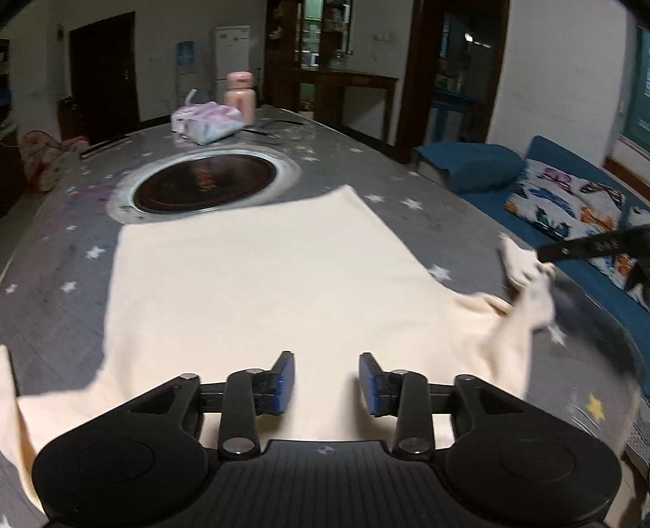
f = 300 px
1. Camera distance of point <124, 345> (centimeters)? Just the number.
17.5
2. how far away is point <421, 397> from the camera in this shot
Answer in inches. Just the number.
3.3
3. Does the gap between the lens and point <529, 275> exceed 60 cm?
Nope.
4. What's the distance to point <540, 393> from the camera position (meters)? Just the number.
0.178
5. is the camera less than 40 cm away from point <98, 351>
Yep.
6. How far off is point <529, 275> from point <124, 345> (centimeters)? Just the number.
37.6
